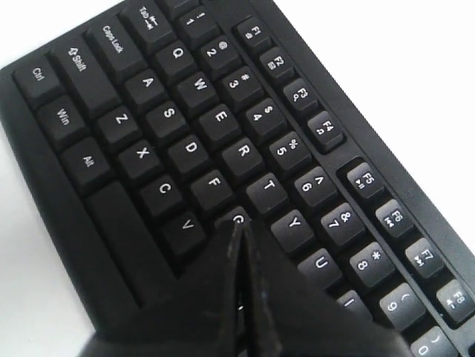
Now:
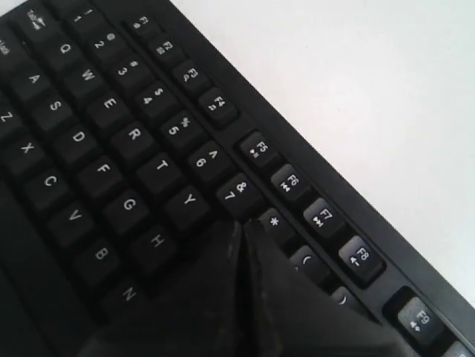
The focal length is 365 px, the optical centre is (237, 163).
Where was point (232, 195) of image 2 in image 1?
[336, 224]
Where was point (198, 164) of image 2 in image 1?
[304, 189]
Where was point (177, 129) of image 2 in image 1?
[284, 150]
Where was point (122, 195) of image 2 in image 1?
[231, 211]
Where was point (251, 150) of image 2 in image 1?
[357, 180]
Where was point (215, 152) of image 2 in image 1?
[321, 179]
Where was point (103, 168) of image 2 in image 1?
[214, 181]
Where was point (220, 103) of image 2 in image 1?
[328, 128]
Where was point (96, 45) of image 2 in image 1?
[209, 53]
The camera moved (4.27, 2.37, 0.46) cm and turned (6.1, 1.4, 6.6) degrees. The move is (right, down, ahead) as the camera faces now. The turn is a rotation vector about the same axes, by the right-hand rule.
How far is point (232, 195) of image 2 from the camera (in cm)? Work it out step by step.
In image 1: (336, 224)
Lens distortion: small
Corrected for the turn = (336, 224) rotated by (-6.1, -1.4, -6.6) degrees = (337, 253)
Parallax in x = 337 - 232 = 105 px
Pixels from centre = 337 - 237 = 100 px
Depth = (focal length * move right - pixels from centre * move ahead) / parallax = (365 * 4.27 - 100 * 0.46) / 105 = (1558.55 - 46) / 105 = 1512.55 / 105 = 14.4 cm
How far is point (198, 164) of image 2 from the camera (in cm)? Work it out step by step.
In image 1: (304, 189)
Lens distortion: small
Corrected for the turn = (304, 189) rotated by (-6.1, -1.4, -6.6) degrees = (300, 221)
Parallax in x = 300 - 198 = 102 px
Pixels from centre = 300 - 237 = 63 px
Depth = (focal length * move right - pixels from centre * move ahead) / parallax = (365 * 4.27 - 63 * 0.46) / 102 = (1558.55 - 28.98) / 102 = 1529.57 / 102 = 15.0 cm
